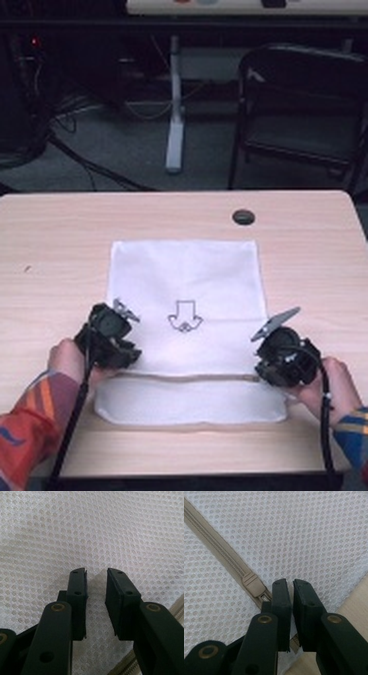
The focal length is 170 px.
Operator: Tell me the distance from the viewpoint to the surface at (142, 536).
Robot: Maybe 0.129 m.
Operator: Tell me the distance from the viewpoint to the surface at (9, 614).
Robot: Maybe 0.097 m.
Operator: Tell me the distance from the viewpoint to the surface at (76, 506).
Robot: Maybe 0.121 m.
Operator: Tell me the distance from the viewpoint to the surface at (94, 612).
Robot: Maybe 0.102 m.
